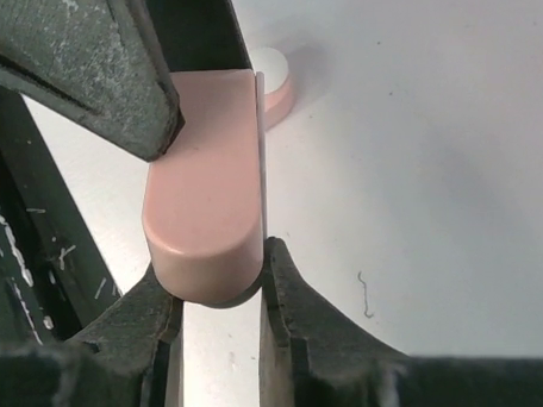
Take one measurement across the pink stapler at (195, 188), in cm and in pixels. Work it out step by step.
Physical size ≈ 2.2 cm
Opposite edges: (145, 188), (262, 188)
Size in pixels = 262 - 145 = 117 px
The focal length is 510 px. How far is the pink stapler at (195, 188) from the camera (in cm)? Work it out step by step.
Distance = focal length × physical size / size in pixels = 510 × 2.2 / 117 = 9.6 cm
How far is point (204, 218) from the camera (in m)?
0.090
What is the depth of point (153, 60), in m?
0.092
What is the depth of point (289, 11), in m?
0.292
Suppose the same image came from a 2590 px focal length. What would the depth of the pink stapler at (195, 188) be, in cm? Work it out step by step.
Distance = focal length × physical size / size in pixels = 2590 × 2.2 / 117 = 48.7 cm
